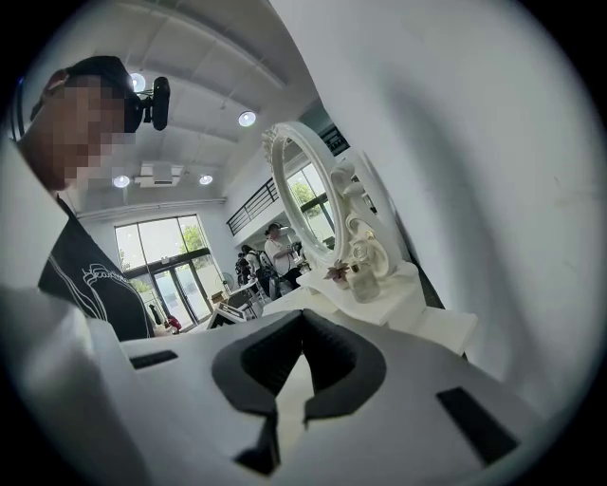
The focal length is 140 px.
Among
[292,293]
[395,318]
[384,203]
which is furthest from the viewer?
[384,203]

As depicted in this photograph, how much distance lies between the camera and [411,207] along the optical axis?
0.951m

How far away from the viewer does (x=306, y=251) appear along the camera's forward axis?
0.844m

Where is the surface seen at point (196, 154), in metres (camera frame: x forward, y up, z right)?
(4.025, 3.126, -3.893)

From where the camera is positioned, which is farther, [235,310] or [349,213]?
[349,213]

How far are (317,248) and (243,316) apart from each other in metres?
0.540

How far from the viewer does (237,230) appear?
20.212ft

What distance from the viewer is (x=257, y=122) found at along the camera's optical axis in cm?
422.2

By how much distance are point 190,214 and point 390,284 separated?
714.0cm

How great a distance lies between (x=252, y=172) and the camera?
16.811ft

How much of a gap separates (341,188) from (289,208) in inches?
20.53

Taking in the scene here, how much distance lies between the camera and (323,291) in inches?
19.85

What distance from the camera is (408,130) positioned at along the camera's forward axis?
38.5 centimetres

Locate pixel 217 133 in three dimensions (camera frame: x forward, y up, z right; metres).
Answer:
(3.806, 3.674, -2.965)

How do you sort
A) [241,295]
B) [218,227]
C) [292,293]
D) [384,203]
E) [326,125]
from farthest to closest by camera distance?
[218,227]
[326,125]
[241,295]
[384,203]
[292,293]

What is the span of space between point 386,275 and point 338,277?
0.142 metres

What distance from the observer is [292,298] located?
0.848m

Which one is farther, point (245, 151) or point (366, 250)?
point (245, 151)

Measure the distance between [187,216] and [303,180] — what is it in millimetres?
5079

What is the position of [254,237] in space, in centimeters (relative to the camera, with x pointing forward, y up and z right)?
(590.5, 10.4, -209.6)

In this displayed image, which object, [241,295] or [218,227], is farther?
[218,227]

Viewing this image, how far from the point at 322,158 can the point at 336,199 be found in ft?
0.393

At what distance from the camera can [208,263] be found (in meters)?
5.173
